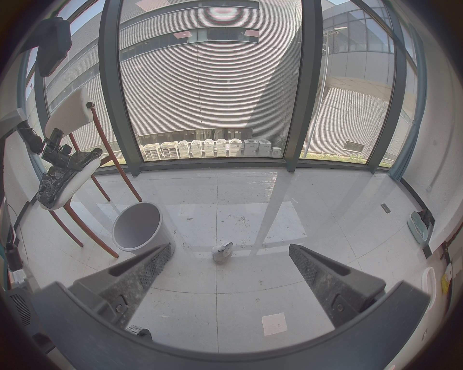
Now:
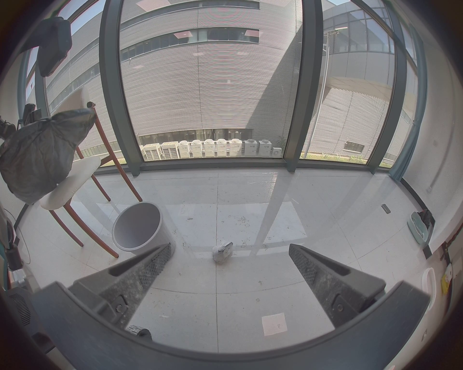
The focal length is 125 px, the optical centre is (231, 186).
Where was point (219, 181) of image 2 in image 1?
[219, 181]
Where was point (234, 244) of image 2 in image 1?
[234, 244]
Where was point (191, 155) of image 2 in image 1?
[191, 155]
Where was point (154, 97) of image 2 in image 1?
[153, 97]
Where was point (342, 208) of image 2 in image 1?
[342, 207]
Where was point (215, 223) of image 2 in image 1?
[215, 223]
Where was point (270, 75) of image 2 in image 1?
[270, 75]
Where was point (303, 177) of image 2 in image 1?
[303, 177]
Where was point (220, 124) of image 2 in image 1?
[220, 124]
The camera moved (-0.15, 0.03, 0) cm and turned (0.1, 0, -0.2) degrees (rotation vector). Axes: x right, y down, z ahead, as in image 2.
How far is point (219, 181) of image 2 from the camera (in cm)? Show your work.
Match in image 1: (219, 181)
Lens distortion: small
Corrected for the turn = (219, 181) rotated by (-0.1, 0, 0.2) degrees = (219, 181)
Shift in x = 219 - 219 = 0 px, too small to triangulate
Estimated depth: about 98.1 cm
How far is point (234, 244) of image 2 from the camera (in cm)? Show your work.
Match in image 1: (234, 244)
Lens distortion: small
Corrected for the turn = (234, 244) rotated by (-0.1, 0, 0.2) degrees = (234, 244)
Shift in x = 234 - 234 = 0 px, too small to triangulate
Estimated depth: about 60.1 cm
